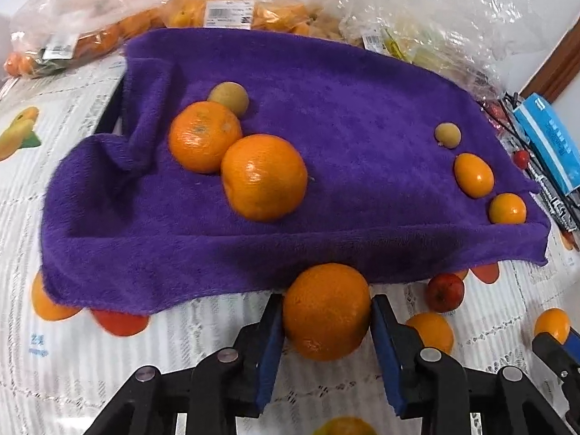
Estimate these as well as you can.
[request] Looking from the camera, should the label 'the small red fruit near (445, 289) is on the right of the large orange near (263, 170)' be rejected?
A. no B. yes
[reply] A
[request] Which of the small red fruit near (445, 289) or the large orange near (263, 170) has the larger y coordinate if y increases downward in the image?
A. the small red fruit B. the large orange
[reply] A
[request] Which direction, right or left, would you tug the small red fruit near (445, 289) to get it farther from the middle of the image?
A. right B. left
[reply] A
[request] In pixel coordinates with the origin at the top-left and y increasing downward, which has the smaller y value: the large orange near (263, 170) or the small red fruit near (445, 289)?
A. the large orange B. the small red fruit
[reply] A
